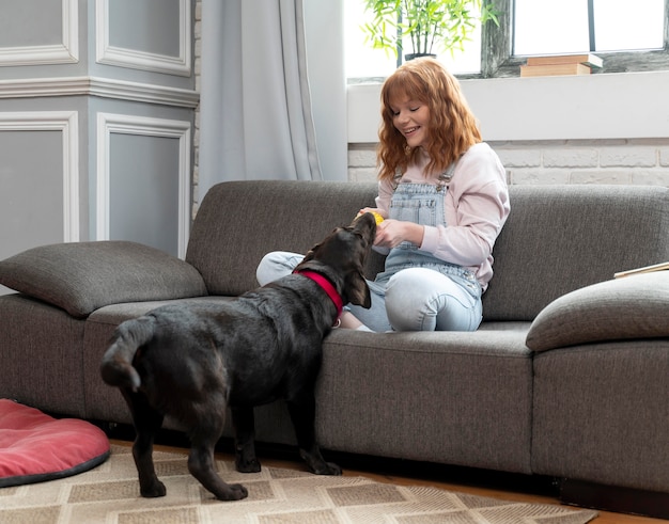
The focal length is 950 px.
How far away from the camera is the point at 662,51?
3197 mm

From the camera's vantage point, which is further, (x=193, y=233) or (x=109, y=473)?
(x=193, y=233)

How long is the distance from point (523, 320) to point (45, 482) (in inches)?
51.7

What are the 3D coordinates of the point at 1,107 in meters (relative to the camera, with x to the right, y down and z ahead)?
(-1.22, -0.57, 3.50)

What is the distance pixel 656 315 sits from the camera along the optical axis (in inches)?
75.8

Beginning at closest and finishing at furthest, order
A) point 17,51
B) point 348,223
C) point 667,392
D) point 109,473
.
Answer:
point 667,392, point 109,473, point 348,223, point 17,51

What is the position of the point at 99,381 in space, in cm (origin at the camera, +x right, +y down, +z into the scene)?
(-64, 32, 258)

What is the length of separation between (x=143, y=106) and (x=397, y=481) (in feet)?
6.30

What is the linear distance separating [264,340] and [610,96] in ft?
4.96

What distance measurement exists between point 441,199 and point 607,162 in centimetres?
79

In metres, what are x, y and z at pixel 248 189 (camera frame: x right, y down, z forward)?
(-0.29, -0.24, 3.18)

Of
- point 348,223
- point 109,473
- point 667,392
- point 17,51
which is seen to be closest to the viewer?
point 667,392

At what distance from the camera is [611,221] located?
2574 millimetres

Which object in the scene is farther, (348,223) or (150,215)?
(150,215)

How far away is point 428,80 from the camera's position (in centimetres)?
253

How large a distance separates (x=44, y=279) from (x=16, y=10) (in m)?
1.29

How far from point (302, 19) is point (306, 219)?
816mm

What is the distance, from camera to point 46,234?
11.4 ft

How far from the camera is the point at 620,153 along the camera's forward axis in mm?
3031

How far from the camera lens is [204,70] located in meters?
3.55

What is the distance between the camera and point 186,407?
194 centimetres

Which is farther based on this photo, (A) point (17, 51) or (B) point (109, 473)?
(A) point (17, 51)

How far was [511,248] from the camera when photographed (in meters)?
2.67
